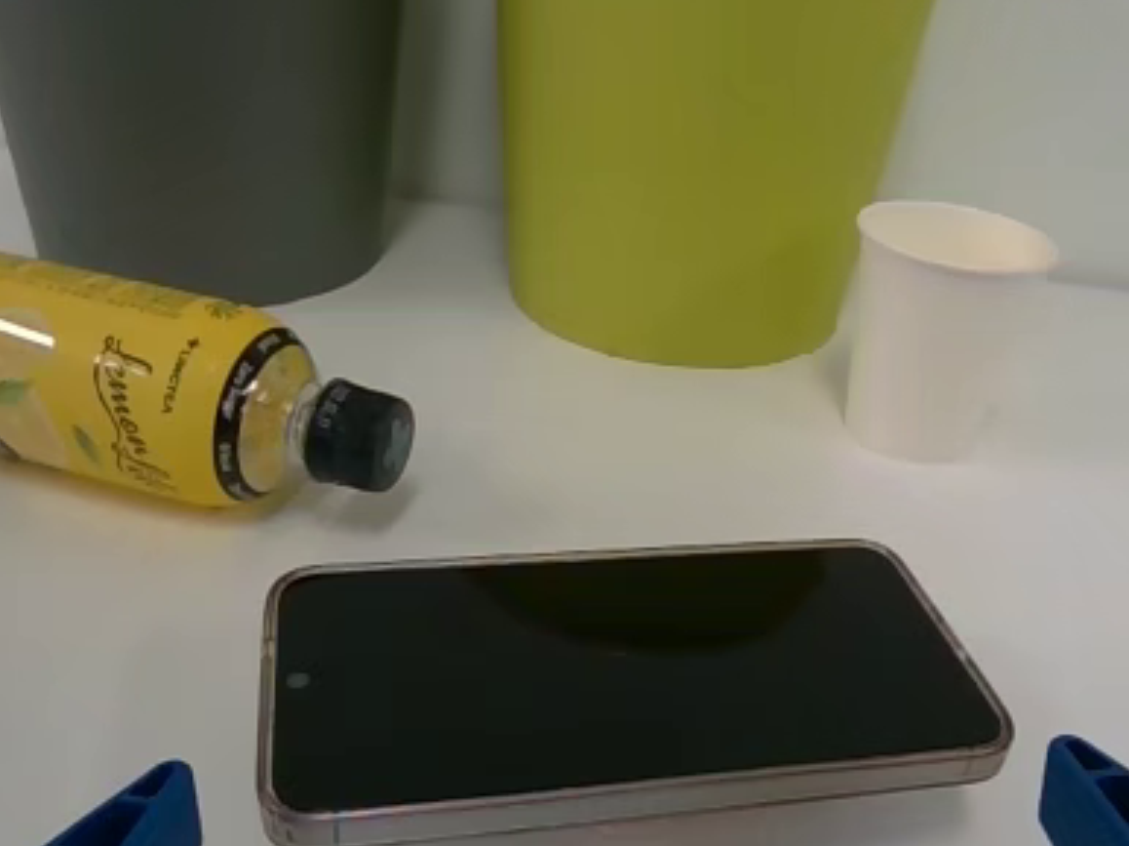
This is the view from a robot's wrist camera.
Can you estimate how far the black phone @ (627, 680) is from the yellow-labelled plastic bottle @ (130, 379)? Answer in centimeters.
17.5
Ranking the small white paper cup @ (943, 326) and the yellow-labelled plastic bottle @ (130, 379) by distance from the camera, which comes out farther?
small white paper cup
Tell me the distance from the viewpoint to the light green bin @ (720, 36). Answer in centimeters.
41.4
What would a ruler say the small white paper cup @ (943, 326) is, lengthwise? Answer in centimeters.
10.0
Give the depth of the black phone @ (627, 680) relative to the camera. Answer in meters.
0.257
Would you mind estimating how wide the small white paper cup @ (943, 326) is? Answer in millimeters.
61
